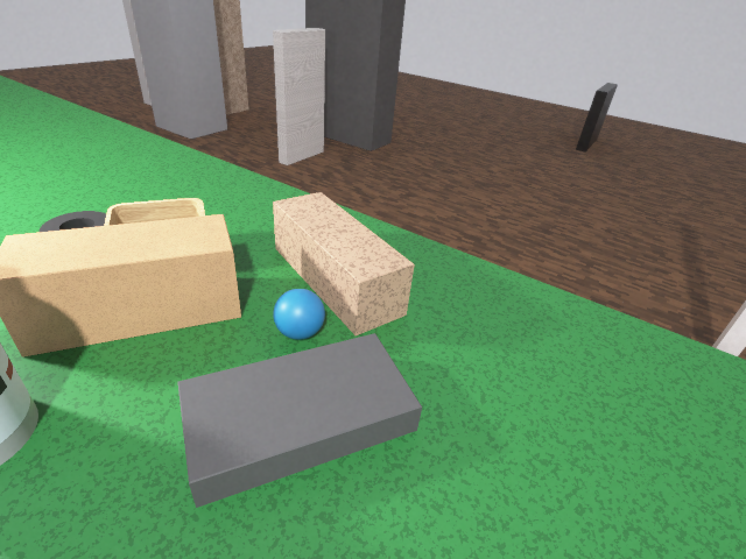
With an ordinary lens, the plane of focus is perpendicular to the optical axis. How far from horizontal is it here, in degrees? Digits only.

55

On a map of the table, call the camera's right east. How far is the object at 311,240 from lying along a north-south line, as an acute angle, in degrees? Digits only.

38

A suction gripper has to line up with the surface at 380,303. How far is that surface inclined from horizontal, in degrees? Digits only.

90

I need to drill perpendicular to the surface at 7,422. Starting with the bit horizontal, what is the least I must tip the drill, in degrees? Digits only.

0

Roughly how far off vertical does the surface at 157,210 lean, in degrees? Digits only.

0

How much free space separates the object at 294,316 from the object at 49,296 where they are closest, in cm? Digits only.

3

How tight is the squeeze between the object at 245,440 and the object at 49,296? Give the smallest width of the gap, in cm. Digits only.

8

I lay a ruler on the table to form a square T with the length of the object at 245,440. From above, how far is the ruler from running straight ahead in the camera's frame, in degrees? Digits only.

24

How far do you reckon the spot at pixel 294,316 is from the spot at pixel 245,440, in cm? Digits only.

11

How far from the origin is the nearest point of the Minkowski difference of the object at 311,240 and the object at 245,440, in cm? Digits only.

3

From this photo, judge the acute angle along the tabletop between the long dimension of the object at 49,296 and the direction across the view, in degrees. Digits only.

22

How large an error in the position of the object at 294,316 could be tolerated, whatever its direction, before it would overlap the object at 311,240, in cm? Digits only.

2

